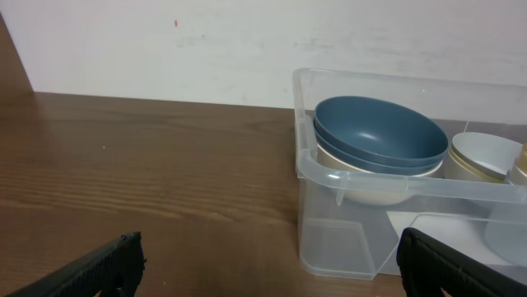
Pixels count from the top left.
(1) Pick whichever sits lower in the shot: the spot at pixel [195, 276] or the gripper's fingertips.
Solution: The spot at pixel [195, 276].
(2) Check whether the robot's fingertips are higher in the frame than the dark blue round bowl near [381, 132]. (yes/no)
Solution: No.
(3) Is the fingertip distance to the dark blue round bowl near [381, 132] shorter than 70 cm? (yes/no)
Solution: Yes.
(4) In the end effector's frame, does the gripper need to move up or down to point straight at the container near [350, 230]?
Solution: down
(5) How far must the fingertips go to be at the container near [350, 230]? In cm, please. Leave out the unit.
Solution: 15
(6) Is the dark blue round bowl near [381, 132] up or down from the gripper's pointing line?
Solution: down
